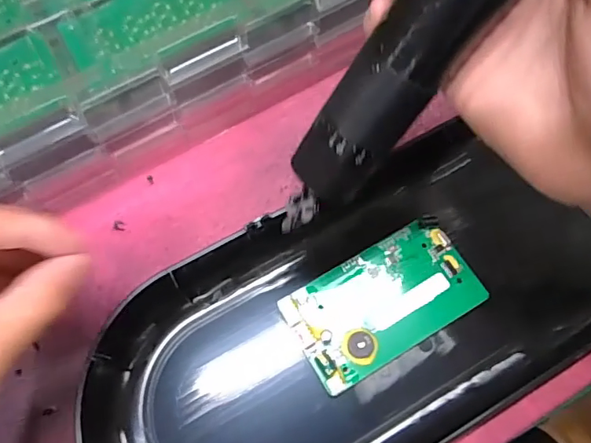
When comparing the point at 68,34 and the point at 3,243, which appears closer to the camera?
the point at 3,243

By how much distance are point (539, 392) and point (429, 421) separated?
66 mm

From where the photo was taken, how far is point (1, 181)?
10.85 inches

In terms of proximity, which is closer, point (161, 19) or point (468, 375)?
point (468, 375)

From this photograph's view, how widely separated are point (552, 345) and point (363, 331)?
101 millimetres

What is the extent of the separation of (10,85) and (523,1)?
270 millimetres

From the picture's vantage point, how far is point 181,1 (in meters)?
0.320

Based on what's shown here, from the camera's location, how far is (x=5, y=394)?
28.2 centimetres

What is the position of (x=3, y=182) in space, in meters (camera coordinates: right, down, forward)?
(-0.157, -0.021, 0.276)

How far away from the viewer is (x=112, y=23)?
0.314 m

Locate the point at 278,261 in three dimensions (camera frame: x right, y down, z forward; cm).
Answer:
(-1.0, 2.4, 30.7)

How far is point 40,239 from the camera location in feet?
0.685

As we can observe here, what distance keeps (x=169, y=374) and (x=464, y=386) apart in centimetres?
15.9

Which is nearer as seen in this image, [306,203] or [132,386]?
[306,203]

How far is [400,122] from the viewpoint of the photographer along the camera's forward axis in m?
0.208

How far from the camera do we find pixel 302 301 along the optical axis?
0.292 meters

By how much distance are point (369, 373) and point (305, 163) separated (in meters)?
0.125

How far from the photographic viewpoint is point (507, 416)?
0.277 meters

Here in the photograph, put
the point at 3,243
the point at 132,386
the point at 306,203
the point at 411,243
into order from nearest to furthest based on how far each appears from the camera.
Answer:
the point at 3,243 < the point at 306,203 < the point at 132,386 < the point at 411,243

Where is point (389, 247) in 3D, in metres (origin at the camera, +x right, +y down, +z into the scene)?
(0.056, 0.016, 0.306)

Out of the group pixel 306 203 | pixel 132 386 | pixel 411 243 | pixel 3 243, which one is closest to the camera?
pixel 3 243

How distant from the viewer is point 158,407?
0.273 meters

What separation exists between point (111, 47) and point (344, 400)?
245mm
